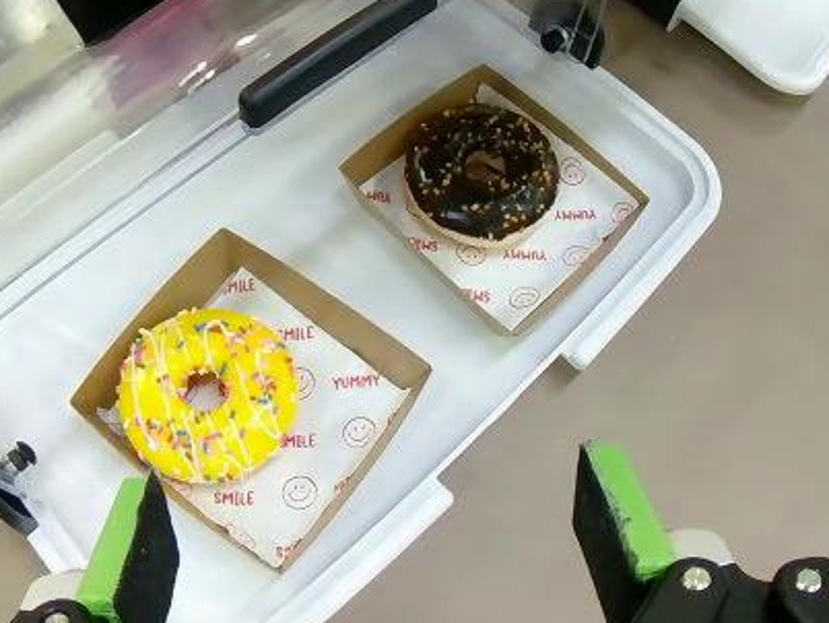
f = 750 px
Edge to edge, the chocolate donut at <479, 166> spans 91 millimeters.
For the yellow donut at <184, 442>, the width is 91 millimeters.
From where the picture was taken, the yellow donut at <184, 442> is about 353 millimeters away.
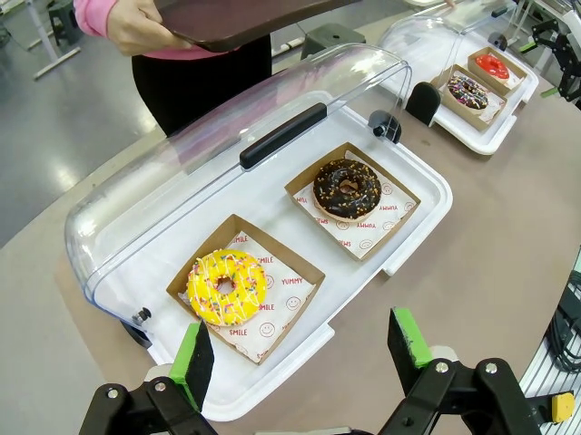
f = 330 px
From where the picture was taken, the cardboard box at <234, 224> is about 412 millimeters away.
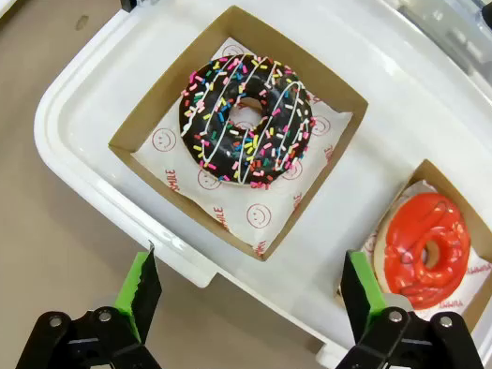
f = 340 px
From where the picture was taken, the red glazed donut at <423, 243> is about 226 millimeters away.
